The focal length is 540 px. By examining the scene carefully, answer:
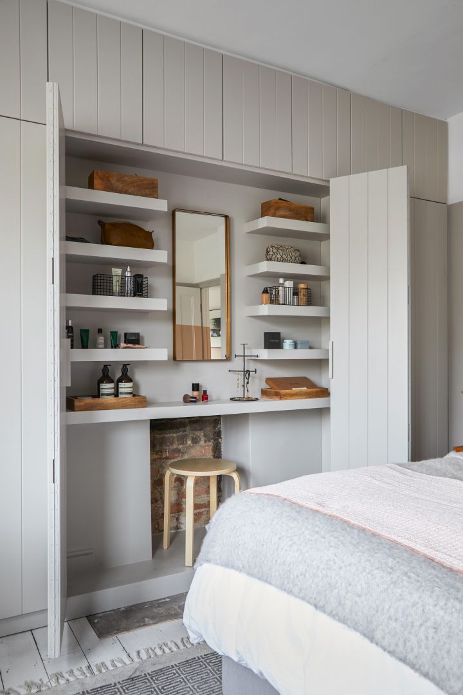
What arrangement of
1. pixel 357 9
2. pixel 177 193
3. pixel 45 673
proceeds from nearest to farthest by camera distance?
pixel 45 673 → pixel 357 9 → pixel 177 193

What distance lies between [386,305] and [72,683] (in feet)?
8.22

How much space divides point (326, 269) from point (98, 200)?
1526 millimetres

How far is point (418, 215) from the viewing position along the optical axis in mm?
3805

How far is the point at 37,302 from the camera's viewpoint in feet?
8.21

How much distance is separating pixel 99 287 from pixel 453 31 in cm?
234

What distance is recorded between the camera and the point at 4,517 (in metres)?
2.42

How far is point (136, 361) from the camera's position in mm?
3090

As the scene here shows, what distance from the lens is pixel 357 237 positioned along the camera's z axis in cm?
337

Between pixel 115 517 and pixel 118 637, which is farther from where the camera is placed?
pixel 115 517

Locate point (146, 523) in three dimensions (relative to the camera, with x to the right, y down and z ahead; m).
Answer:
(-0.47, 0.96, 2.96)

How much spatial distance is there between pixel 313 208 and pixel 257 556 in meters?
2.62

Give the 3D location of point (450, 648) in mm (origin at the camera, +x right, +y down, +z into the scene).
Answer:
(409, 561, 1006)

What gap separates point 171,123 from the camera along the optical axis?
2893 millimetres

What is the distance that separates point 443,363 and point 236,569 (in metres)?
2.81

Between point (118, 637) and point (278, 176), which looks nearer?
point (118, 637)

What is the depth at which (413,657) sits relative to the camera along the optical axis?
105 cm

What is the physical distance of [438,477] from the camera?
1923mm

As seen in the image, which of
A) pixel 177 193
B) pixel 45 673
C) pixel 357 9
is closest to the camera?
pixel 45 673

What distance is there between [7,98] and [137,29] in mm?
809

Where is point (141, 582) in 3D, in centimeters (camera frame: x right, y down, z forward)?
(-46, 118, 272)

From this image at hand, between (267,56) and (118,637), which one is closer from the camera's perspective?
(118,637)

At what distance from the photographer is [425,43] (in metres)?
3.00
